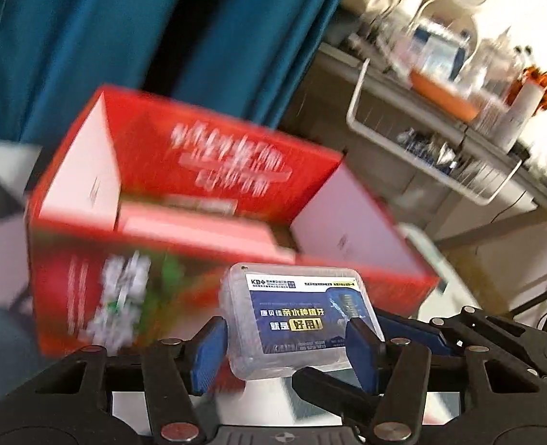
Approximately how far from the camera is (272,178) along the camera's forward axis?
0.44 metres

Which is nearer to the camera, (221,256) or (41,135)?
(221,256)

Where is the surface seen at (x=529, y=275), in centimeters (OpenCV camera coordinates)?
(114.1, 22.5, 130.5)

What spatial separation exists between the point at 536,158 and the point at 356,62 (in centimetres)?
45.3

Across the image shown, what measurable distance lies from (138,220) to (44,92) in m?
0.23

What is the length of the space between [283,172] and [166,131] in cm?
14.9

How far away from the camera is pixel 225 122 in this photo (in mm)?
385

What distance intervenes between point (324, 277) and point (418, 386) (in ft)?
0.34

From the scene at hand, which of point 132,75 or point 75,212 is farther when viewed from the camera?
point 132,75

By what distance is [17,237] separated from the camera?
289 millimetres

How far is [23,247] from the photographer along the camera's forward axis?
283mm

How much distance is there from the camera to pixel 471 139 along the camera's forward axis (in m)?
0.59

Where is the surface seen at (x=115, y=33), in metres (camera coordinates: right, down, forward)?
(-0.185, -0.222, 0.350)

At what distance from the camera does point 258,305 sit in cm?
15.3

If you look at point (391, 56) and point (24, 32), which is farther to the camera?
point (391, 56)

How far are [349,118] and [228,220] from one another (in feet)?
0.96

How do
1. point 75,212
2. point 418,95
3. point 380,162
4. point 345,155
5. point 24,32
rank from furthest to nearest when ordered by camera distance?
point 380,162, point 345,155, point 418,95, point 24,32, point 75,212

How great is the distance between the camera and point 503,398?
0.06 m

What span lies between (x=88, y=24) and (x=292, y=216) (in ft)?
1.17

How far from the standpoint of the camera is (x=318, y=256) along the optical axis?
1.393 ft

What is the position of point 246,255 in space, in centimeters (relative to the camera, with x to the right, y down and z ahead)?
(-1.6, 1.9, 20.5)

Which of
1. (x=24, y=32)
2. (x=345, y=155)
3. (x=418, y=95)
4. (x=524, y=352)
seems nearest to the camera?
(x=524, y=352)

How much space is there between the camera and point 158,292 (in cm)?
20.4
